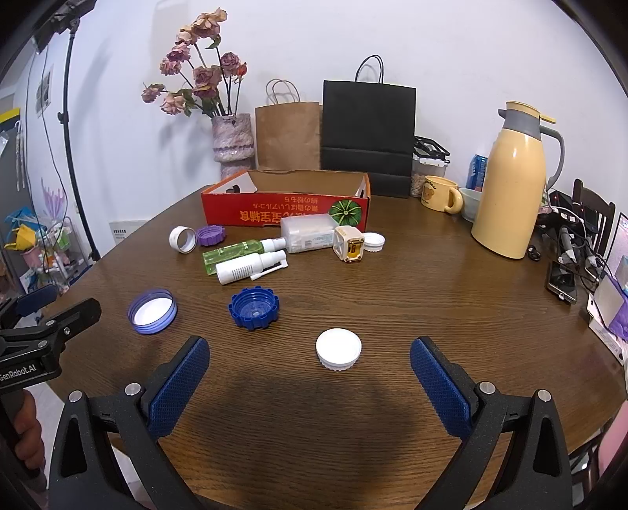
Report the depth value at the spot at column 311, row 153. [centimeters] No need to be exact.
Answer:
64 cm.
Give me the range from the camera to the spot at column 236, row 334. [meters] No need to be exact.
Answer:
Around 0.24 m.
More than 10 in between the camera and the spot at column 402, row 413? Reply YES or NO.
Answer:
NO
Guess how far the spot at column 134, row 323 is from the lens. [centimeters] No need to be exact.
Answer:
Its depth is about 22 cm.
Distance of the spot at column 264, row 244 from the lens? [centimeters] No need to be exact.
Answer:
The camera is 34 cm from the spot at column 264, row 244.
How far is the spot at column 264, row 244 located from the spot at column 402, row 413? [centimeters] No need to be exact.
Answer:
I get 28 cm.
